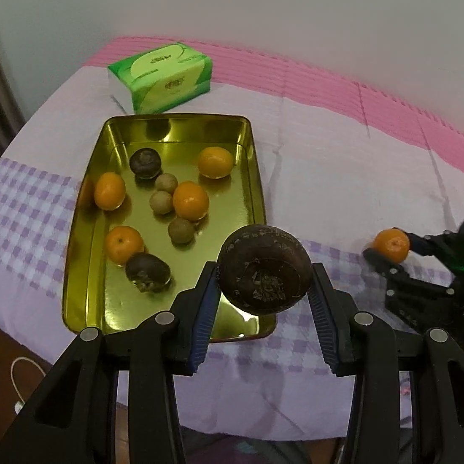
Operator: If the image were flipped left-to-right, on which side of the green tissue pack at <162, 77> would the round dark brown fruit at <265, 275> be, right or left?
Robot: left
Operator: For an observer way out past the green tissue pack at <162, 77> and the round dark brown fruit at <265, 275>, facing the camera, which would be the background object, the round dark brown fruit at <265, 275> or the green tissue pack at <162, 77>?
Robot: the round dark brown fruit
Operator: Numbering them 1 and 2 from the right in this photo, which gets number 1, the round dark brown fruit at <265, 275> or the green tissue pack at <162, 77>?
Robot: the round dark brown fruit
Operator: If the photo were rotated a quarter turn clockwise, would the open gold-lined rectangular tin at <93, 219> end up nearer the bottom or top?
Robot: top
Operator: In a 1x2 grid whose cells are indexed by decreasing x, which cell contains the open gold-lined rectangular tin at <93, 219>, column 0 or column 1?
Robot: column 1
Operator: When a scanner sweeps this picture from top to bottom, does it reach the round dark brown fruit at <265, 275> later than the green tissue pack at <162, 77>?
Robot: yes
